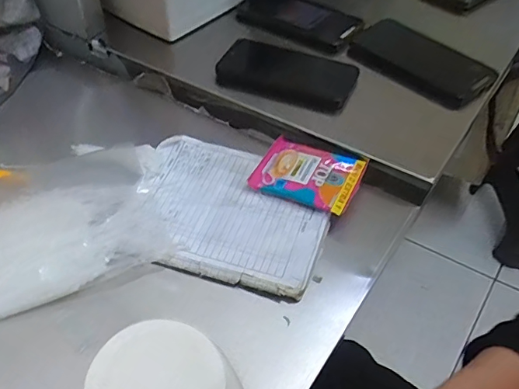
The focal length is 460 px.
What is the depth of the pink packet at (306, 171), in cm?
49.5
